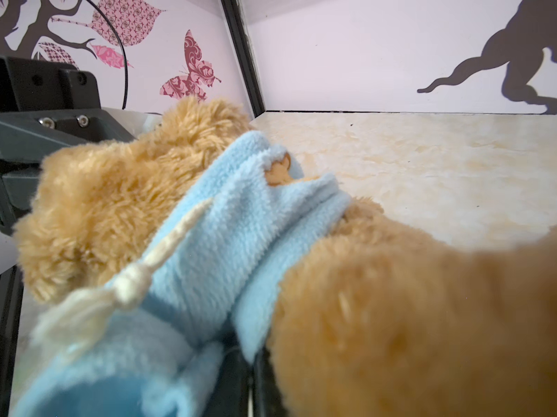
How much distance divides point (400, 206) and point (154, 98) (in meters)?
0.591

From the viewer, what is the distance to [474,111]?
1.491 feet

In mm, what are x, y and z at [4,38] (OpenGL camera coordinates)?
(-493, 288, -350)

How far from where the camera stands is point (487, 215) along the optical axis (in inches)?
10.82

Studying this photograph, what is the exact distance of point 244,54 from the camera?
0.681 m

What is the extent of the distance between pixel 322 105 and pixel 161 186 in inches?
24.81

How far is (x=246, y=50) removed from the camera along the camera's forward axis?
2.235ft

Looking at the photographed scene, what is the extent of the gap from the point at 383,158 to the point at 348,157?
0.056 metres

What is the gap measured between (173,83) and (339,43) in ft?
1.371

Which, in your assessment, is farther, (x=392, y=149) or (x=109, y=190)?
(x=392, y=149)

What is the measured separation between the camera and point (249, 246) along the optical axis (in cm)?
7.5

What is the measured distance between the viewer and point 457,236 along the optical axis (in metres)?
0.265

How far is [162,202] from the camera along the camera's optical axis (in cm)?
8.4

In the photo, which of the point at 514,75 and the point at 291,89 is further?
the point at 291,89

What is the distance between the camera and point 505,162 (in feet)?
1.074

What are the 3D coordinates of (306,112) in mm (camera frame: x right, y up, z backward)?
(72, 244, -636)

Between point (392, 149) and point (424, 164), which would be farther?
point (392, 149)

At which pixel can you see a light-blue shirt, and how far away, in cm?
(214, 246), 7.3 cm
